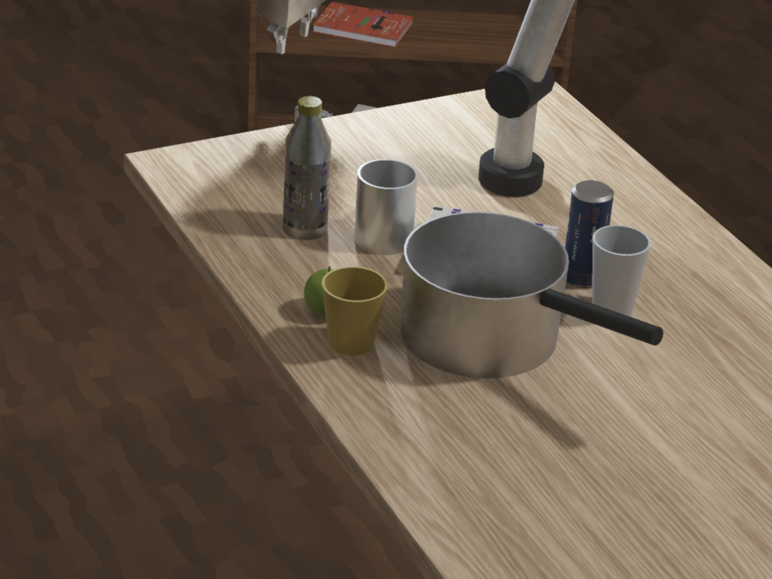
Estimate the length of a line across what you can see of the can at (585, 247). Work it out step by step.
Physical size ≈ 14.1 cm
Opposite edges: (580, 287), (594, 180)
Size in the image = √((594 - 580)² + (287 - 180)²) = 108 px
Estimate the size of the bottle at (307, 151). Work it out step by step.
Physical size ≈ 19.5 cm
Opposite edges: (304, 239), (310, 97)
Size in the image = √((310 - 304)² + (239 - 97)²) = 142 px
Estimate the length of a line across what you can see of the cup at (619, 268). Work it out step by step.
Physical size ≈ 6.2 cm
Opposite edges: (592, 261), (641, 274)
Size in the image = √((641 - 592)² + (274 - 261)²) = 51 px
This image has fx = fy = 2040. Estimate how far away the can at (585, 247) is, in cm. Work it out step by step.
Depth = focal length · physical size / size in the image = 2040 · 14.1 / 108 = 266.3 cm
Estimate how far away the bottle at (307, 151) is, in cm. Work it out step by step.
Depth = focal length · physical size / size in the image = 2040 · 19.5 / 142 = 280.1 cm
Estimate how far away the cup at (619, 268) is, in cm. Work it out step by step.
Depth = focal length · physical size / size in the image = 2040 · 6.2 / 51 = 248.0 cm
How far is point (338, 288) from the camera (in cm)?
248.0
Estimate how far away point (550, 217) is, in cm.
277.0
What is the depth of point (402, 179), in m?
2.68
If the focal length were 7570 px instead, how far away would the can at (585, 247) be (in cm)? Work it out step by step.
Depth = focal length · physical size / size in the image = 7570 · 14.1 / 108 = 988.3 cm
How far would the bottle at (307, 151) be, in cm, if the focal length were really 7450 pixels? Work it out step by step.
Depth = focal length · physical size / size in the image = 7450 · 19.5 / 142 = 1023.1 cm
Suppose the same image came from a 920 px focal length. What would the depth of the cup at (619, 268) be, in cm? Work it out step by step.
Depth = focal length · physical size / size in the image = 920 · 6.2 / 51 = 111.8 cm
